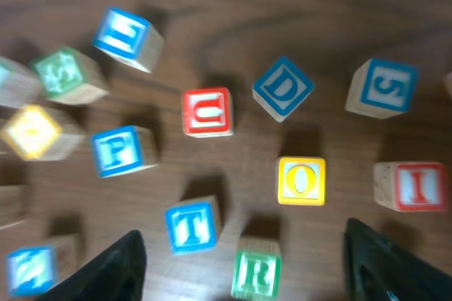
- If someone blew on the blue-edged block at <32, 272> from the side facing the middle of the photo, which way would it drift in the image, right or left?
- left
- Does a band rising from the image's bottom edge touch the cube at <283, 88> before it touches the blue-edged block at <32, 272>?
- no
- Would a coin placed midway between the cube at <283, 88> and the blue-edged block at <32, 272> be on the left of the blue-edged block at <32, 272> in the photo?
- no
